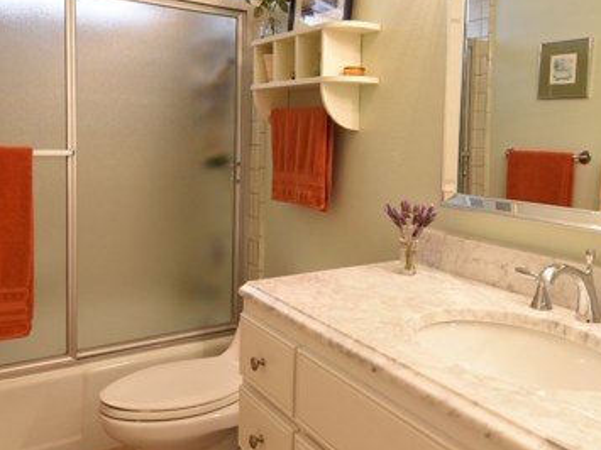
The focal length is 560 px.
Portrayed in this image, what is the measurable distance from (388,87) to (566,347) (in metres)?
0.96

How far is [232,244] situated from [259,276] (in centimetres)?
21

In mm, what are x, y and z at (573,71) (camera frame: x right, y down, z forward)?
(591, -332, 1134)

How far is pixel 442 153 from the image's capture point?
58.7 inches

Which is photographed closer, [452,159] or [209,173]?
[452,159]

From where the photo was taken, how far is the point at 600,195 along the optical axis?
1106mm

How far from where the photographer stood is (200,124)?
2.45 m

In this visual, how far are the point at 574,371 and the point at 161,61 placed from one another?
1.95m

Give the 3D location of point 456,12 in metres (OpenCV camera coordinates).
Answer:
(0.41, -0.56, 1.40)

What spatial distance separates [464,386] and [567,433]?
155 millimetres

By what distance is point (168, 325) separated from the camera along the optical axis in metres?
2.53

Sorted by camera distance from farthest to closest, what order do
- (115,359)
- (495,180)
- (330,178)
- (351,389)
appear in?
1. (115,359)
2. (330,178)
3. (495,180)
4. (351,389)

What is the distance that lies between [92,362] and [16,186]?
755 mm

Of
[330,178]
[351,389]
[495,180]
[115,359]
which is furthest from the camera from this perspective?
[115,359]

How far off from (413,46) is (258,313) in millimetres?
886

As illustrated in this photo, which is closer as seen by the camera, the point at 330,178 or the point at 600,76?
the point at 600,76

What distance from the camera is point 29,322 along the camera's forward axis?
7.06 ft

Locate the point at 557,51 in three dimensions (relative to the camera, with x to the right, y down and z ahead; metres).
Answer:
(0.57, -0.38, 1.16)

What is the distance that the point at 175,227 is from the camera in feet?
8.08

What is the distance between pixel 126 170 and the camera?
7.61 ft

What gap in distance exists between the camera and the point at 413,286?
4.28ft

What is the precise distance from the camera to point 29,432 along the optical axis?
2.21m

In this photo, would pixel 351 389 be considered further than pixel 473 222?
No
